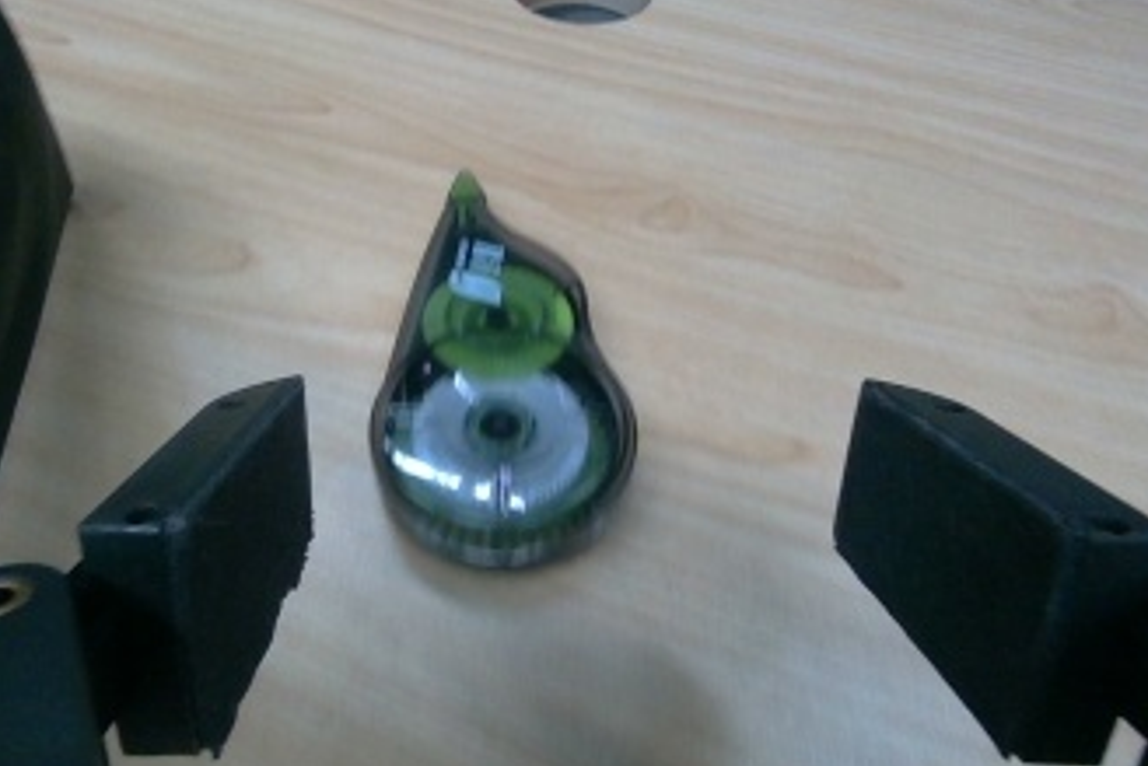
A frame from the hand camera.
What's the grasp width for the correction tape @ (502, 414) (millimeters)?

I'd say 49 mm.

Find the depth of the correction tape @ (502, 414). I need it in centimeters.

I'd say 14 cm.

